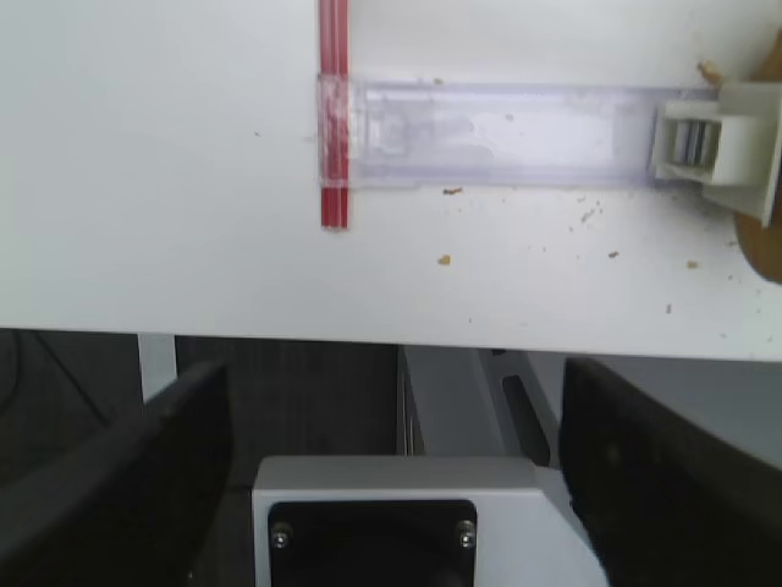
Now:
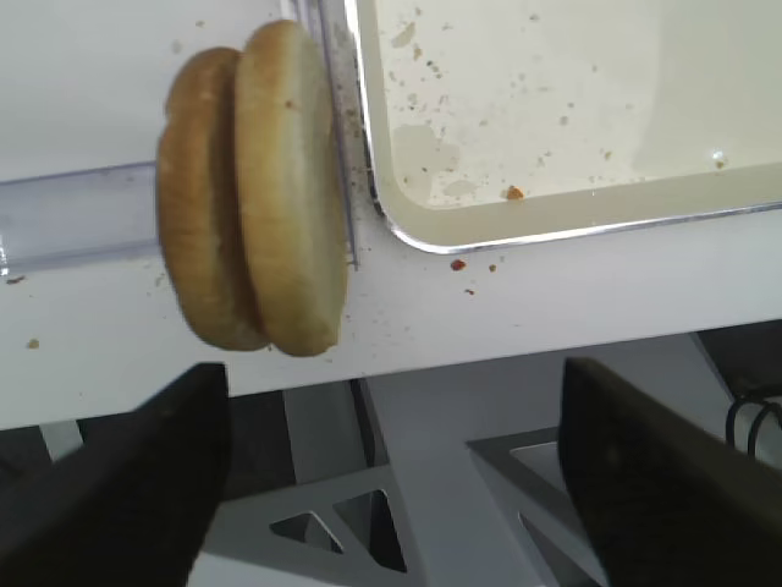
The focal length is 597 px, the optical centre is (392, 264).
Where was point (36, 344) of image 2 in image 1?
[446, 260]
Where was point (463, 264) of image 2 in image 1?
out of view
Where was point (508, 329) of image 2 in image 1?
out of view
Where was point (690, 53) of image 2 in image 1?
out of view
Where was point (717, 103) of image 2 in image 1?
out of view
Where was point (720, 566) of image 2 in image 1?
on the gripper
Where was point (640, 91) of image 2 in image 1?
out of view
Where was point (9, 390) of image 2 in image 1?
[403, 303]
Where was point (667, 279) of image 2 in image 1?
out of view
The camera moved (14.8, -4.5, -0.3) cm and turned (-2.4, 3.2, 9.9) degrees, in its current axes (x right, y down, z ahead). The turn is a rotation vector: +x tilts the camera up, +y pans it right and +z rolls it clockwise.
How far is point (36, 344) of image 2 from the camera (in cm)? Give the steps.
Same point in image 1: (446, 260)
Lens distortion: small
Without the rotation = (446, 260) rotated by (2.4, -3.2, -9.9) degrees = (409, 229)
Disparity in x = 409 - 36 = 373 px
Pixels from centre = 409 - 392 = 17 px
Depth = (focal length * move right - pixels from centre * move ahead) / disparity = (597 * 14.8 - 17 * (-0.3)) / 373 = (8835.6 - (-5.1)) / 373 = 8840.7 / 373 = 23.7 cm
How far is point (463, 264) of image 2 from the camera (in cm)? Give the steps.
Same point in image 1: out of view, so can't triangulate
Estimated depth ≈ 24.6 cm
